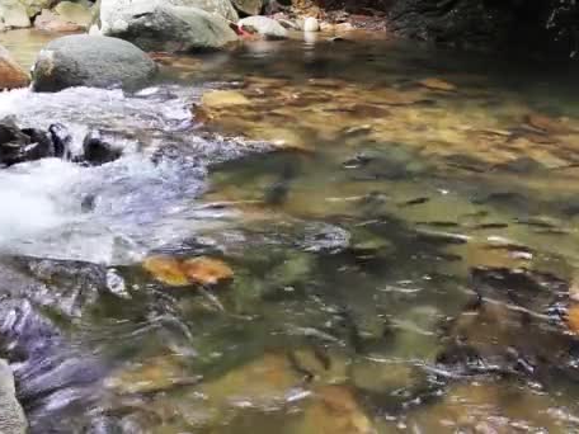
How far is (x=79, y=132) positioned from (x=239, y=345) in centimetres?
349

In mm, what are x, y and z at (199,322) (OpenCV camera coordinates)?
(-367, 435, 2866)

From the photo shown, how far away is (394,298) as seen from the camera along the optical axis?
3084 millimetres

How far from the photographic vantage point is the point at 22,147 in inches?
209

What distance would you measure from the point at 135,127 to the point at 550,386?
14.6ft

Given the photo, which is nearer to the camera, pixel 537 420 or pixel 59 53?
pixel 537 420

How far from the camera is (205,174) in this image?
4.81 meters

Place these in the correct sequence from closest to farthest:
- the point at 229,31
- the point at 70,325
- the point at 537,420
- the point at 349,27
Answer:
1. the point at 537,420
2. the point at 70,325
3. the point at 229,31
4. the point at 349,27

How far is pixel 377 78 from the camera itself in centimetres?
873

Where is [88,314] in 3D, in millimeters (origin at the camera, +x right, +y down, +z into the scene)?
(-836, 404, 2916)

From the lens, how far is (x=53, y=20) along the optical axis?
1482 centimetres

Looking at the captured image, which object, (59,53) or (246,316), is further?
(59,53)

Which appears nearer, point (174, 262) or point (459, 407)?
point (459, 407)

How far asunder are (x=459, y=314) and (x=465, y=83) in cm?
620

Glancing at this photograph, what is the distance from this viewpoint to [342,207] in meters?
4.15

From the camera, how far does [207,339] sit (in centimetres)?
276

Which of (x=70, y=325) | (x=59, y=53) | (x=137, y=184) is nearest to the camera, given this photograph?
(x=70, y=325)

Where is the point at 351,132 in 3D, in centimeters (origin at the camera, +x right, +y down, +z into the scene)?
(52, -72, 591)

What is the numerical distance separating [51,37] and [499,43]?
8.25 m

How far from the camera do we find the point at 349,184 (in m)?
4.56

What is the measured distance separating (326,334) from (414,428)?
63 cm

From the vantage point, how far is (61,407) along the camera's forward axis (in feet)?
7.60

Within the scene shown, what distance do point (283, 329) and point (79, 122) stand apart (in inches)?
156
